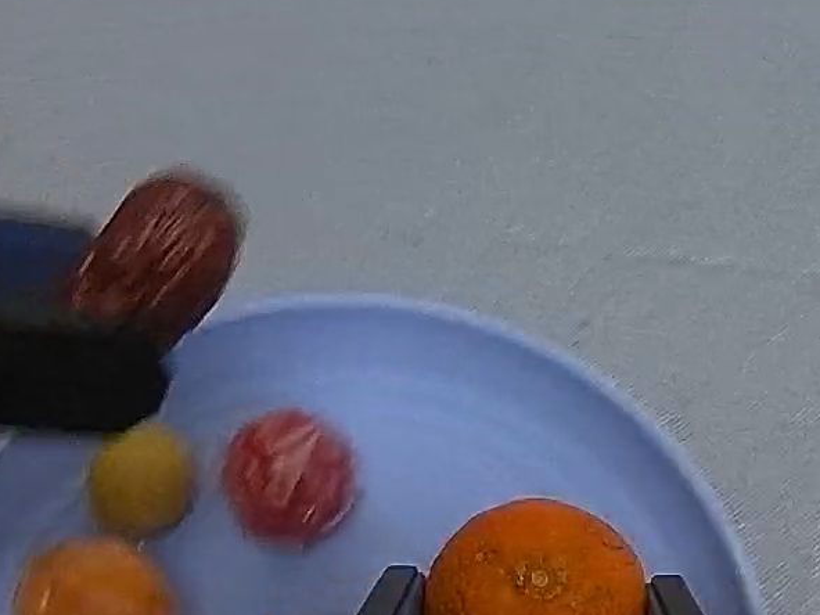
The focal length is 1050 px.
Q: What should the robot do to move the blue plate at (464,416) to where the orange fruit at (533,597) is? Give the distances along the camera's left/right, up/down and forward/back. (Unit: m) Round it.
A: 0.02 metres to the right, 0.02 metres down, 0.11 metres back
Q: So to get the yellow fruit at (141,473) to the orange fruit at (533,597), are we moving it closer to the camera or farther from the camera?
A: Closer
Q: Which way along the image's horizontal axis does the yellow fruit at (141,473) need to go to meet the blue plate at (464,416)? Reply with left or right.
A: Right
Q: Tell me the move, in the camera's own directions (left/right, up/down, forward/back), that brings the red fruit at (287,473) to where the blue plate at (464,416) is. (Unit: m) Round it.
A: 0.04 metres to the right, 0.01 metres up, 0.02 metres forward
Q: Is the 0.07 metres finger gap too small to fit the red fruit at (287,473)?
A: No
